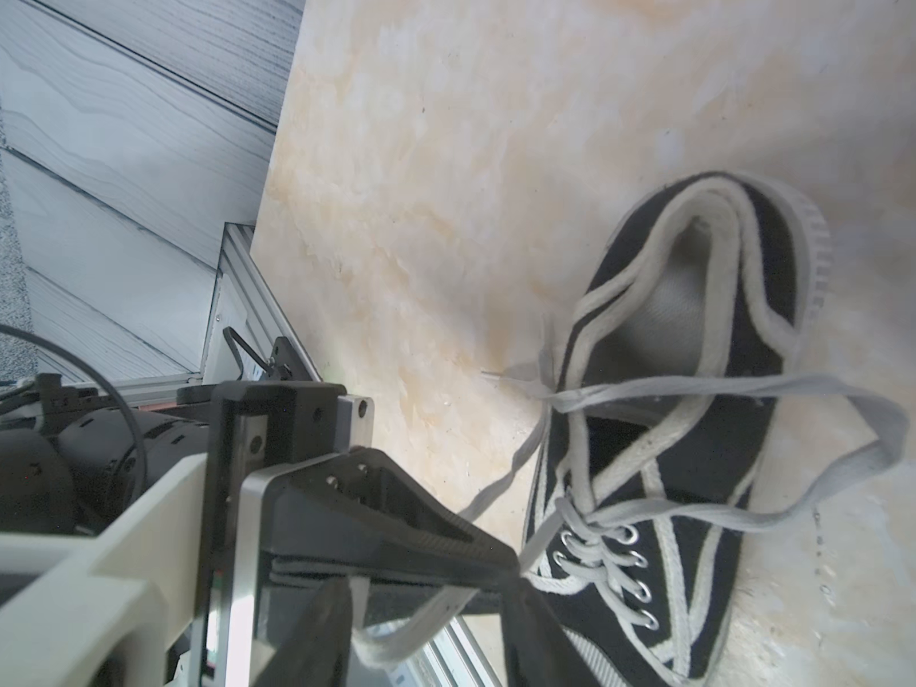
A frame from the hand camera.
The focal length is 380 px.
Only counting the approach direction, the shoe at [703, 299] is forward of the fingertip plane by 5.6 cm.
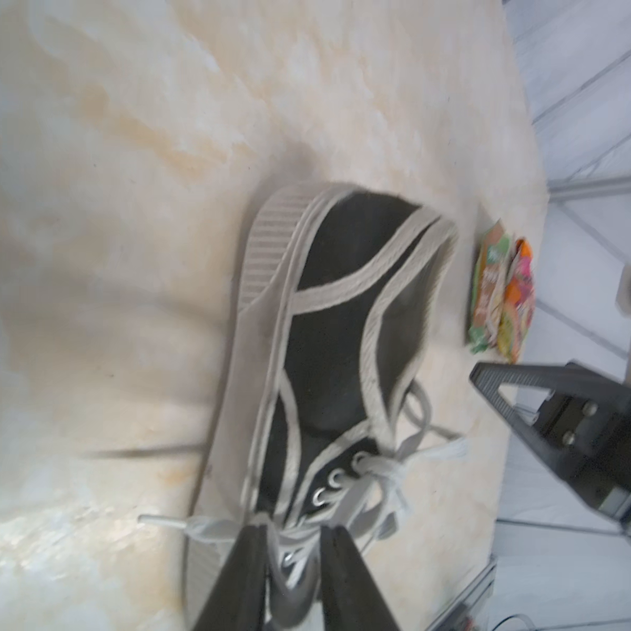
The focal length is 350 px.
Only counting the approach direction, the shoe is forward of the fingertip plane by 7.1 cm.
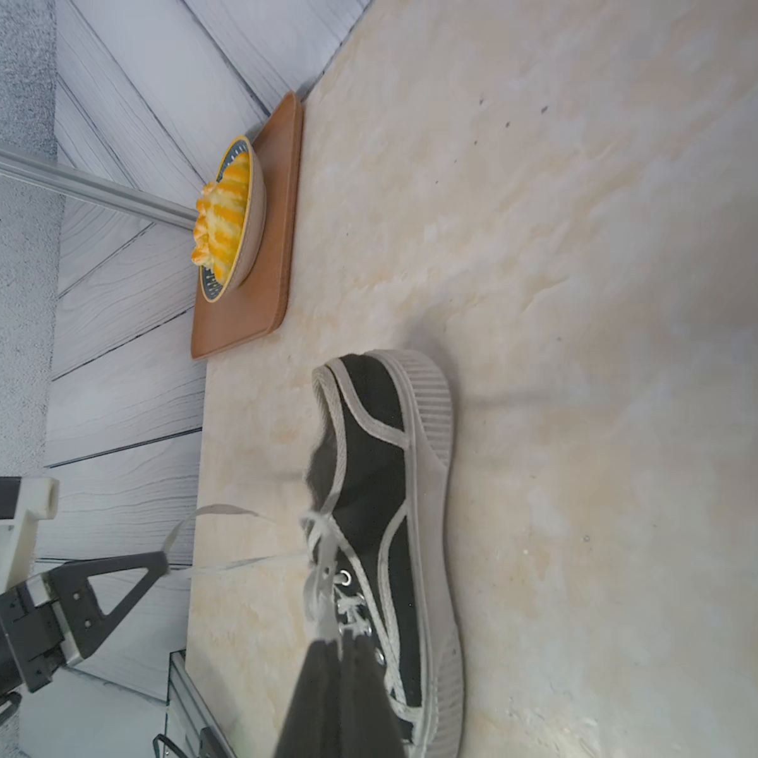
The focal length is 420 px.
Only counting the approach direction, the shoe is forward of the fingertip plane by 12.7 cm.
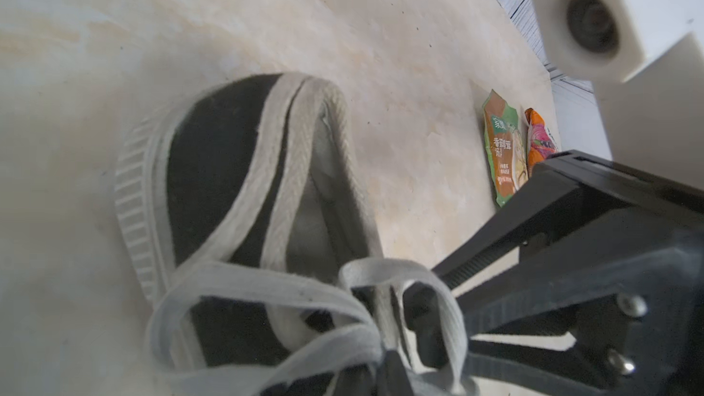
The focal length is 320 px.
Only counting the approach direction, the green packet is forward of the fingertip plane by 29.4 cm.
